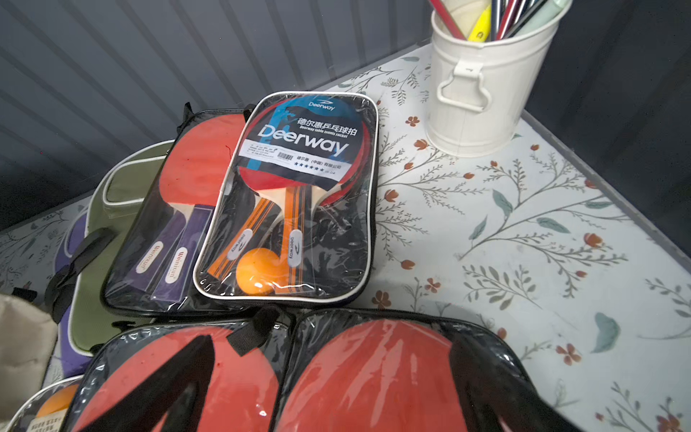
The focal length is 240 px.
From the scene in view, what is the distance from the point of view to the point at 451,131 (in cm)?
25.6

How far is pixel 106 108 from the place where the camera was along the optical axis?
386 mm

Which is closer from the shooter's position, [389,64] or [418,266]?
[418,266]

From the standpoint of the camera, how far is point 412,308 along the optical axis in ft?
0.70

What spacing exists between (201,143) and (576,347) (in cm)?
42.6

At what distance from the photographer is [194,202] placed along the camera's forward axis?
0.28m

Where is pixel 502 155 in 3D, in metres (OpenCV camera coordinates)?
(0.181, -0.058, 0.262)

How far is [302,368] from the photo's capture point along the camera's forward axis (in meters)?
0.18

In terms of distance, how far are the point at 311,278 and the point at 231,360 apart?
0.283 ft

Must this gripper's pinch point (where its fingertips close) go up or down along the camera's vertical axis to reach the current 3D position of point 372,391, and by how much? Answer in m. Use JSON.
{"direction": "down", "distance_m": 0.059}

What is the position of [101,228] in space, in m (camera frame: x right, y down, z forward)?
(-0.290, 0.019, 0.299)

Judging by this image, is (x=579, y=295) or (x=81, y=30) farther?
(x=81, y=30)

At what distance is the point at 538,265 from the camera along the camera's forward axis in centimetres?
20.4

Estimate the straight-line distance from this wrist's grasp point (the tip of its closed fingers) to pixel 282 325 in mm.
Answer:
127

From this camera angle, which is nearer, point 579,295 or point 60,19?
point 579,295

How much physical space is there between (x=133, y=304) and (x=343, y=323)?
0.20 meters

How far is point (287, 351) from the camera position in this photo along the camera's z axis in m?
0.19

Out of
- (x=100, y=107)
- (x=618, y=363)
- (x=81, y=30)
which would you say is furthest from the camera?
(x=100, y=107)

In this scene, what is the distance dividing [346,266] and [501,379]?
140 mm

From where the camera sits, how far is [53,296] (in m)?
0.31

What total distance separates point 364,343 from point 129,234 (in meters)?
0.27

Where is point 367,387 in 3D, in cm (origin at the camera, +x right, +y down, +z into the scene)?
(2.1, 10.9, 16.2)

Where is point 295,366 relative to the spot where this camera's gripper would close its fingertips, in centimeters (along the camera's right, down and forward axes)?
(-3.1, 5.6, 8.5)

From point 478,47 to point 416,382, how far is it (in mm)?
226

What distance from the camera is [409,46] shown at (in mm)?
394

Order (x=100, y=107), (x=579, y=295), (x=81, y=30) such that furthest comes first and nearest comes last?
(x=100, y=107)
(x=81, y=30)
(x=579, y=295)

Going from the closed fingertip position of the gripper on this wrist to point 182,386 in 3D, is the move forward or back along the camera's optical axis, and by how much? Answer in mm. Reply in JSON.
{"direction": "back", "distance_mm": 18}
